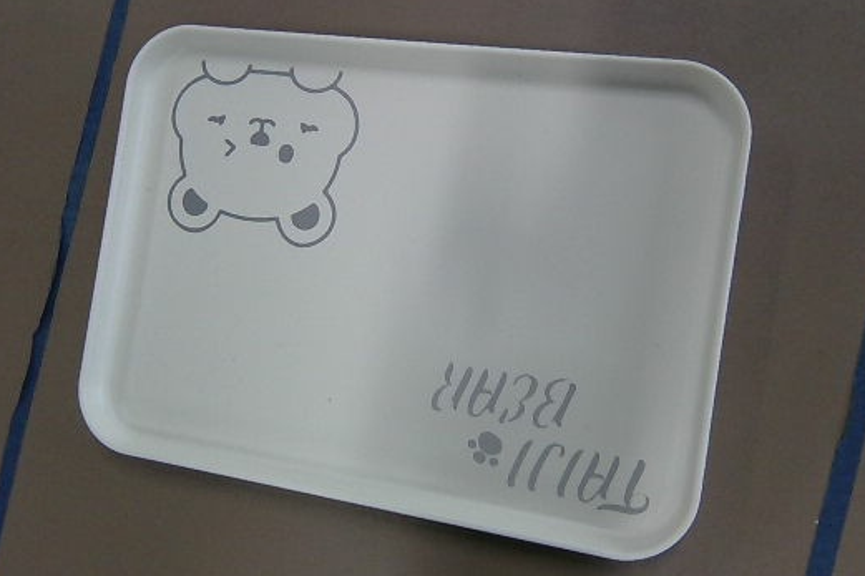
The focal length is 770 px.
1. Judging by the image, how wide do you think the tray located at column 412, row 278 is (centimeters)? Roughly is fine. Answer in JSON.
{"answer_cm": 31}
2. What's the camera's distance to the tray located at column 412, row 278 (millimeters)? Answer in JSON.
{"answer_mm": 373}
